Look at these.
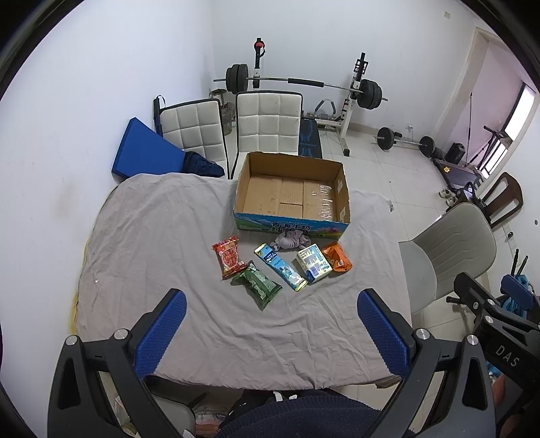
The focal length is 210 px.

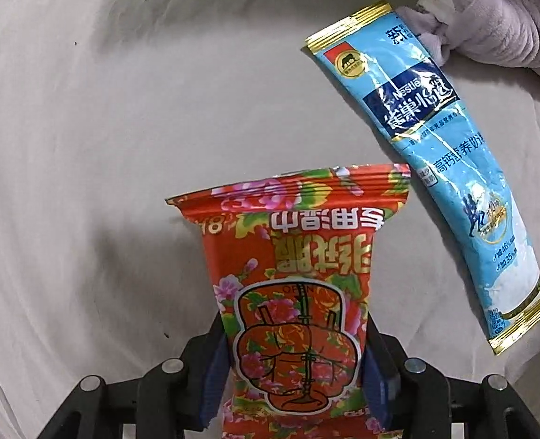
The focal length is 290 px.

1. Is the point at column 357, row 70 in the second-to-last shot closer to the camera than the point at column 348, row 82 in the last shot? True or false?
false
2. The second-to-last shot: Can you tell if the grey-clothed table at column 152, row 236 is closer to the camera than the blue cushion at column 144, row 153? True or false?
true
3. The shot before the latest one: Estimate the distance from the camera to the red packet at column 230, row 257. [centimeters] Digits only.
52.4
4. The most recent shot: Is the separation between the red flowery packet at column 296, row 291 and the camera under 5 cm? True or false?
false
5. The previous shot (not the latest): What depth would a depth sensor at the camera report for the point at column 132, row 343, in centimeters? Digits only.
6.2
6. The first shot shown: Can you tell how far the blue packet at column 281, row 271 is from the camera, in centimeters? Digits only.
51.7
